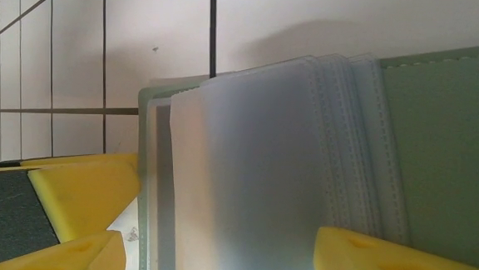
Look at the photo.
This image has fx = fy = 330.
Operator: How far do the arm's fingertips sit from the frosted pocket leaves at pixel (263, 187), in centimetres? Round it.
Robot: 2 cm.
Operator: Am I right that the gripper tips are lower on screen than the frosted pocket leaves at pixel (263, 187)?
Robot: Yes.
